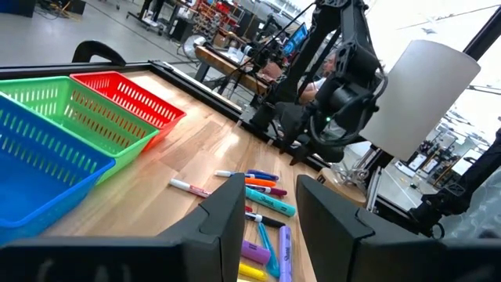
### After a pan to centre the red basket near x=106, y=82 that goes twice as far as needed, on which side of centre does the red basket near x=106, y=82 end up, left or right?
right

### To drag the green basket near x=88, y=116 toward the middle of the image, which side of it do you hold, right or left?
right

